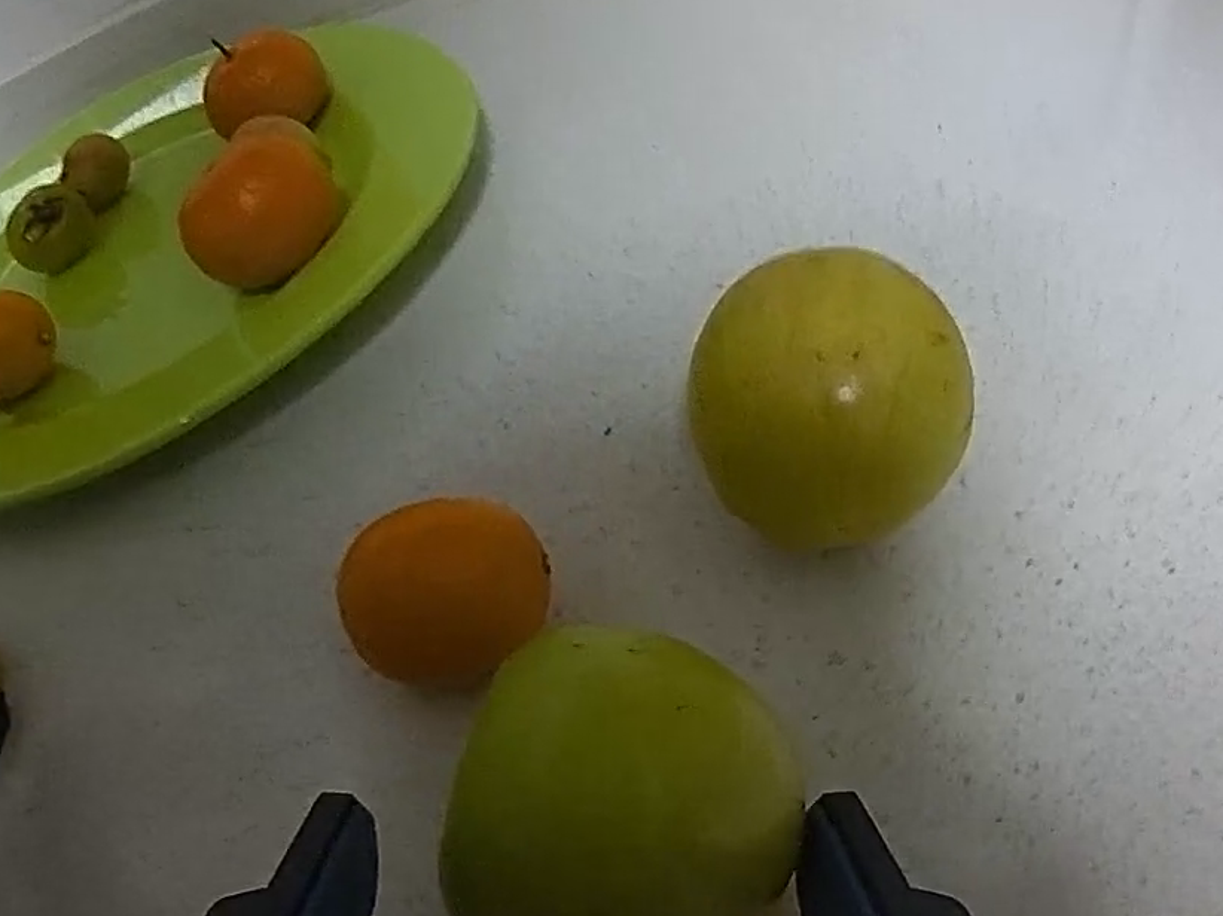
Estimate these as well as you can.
Input: Taking horizontal pixel position as a number rising toward the right, does the orange seen at (x=444, y=583) score higher than the bigger yellow-green fruit seen at (x=833, y=396)?
Output: no
Input: Which way, leftward or rightward in the camera's view, must the bigger yellow-green fruit seen at (x=833, y=396) be slid to knock into the green apple seen at (x=627, y=805)?
Output: leftward
Input: Which way should the gripper drift, left or right, to bump into the plate seen at (x=164, y=348)?
Output: left
